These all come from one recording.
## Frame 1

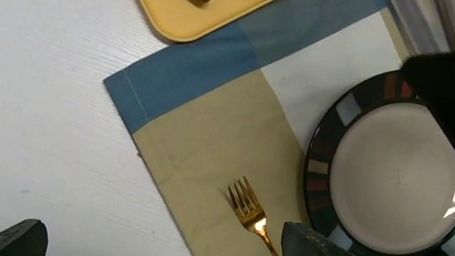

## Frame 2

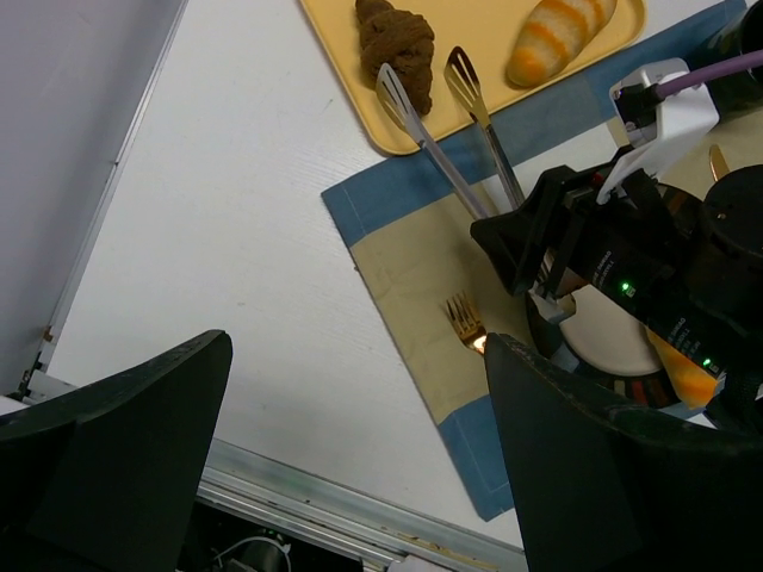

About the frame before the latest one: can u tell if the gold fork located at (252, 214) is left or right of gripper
Right.
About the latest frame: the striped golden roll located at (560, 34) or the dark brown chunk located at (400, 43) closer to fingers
The dark brown chunk.
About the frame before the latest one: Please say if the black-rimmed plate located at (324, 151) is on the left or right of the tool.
Right.
